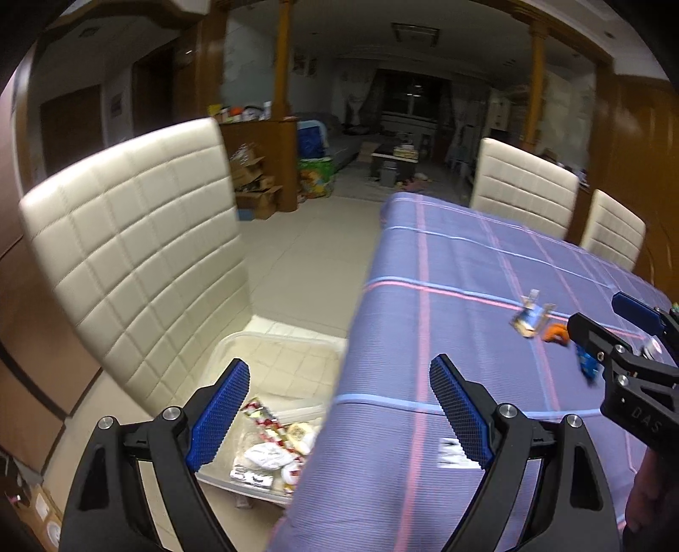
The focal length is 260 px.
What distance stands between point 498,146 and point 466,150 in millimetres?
4827

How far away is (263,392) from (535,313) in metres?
0.524

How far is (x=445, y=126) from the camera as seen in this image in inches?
183.30

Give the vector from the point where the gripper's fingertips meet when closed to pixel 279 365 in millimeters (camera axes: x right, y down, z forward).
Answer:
(-117, 117, 354)

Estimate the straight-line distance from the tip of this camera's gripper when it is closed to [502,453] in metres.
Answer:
0.093

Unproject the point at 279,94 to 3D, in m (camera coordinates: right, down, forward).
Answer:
(-0.505, -1.627, 1.705)

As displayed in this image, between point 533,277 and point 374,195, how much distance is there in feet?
8.826

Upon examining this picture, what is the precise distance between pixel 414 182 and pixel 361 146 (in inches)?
63.92

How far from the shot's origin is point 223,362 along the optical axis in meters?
0.402

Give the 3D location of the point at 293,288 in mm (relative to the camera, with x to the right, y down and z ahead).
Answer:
(-271, 5, 1521)

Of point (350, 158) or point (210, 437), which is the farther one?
point (350, 158)

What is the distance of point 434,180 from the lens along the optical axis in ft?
12.112

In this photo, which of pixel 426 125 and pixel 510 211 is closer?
pixel 510 211

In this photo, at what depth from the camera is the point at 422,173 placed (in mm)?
3711

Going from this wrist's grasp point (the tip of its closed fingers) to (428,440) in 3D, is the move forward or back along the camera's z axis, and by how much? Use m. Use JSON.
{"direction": "forward", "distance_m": 0.042}

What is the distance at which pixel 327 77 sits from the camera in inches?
161.98

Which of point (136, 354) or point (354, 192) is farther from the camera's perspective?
point (354, 192)

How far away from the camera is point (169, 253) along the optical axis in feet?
1.204

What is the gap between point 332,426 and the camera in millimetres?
195

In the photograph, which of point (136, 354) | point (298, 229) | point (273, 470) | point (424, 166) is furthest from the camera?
point (424, 166)

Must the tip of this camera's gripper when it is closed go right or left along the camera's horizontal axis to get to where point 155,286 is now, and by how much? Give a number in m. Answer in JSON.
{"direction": "left", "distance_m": 0.300}

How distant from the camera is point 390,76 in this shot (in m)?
4.253

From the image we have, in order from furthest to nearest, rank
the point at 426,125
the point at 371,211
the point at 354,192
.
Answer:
the point at 426,125, the point at 354,192, the point at 371,211

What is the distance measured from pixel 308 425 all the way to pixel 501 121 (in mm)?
5100

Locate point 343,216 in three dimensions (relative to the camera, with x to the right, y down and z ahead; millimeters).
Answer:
(36, -651, 2323)

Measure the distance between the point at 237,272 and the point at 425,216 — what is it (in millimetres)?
430

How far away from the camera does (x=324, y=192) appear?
103.58 inches
